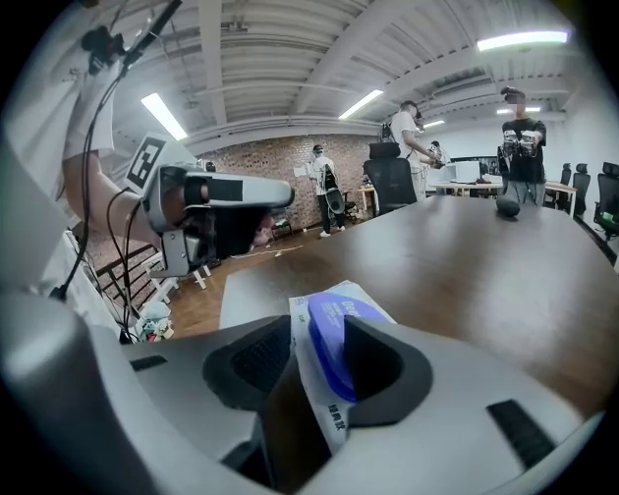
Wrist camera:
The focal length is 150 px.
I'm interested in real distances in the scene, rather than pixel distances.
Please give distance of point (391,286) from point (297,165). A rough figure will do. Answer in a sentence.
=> They're about 381 centimetres apart.
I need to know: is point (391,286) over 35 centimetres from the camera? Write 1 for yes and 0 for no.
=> 0
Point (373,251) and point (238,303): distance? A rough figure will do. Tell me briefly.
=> roughly 31 centimetres
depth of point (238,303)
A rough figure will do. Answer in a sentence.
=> The camera is 26 centimetres from point (238,303).
